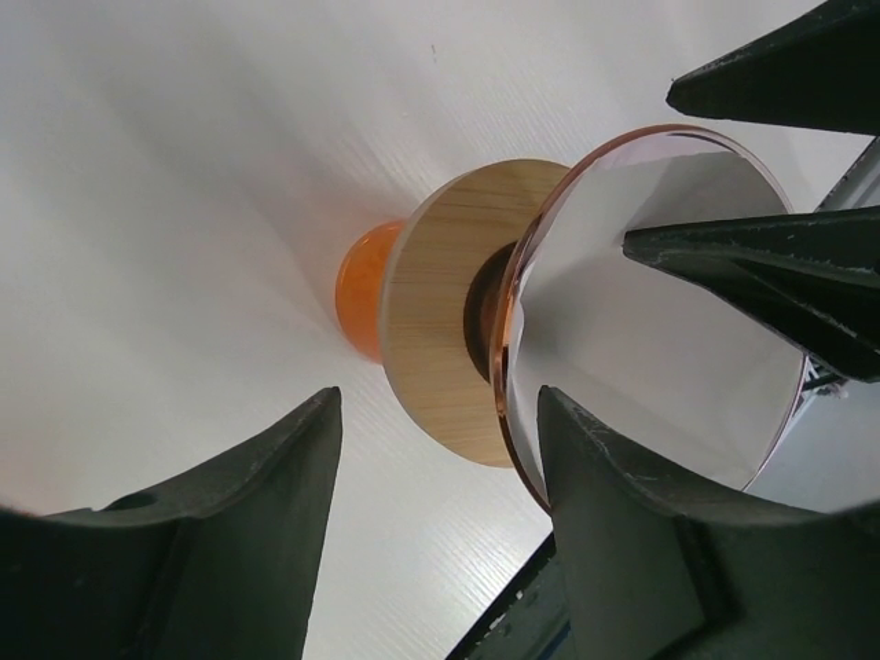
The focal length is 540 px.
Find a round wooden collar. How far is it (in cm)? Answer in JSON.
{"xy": [484, 209], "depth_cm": 19.9}
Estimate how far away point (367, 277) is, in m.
0.289
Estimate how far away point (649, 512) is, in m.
0.070
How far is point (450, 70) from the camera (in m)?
0.330
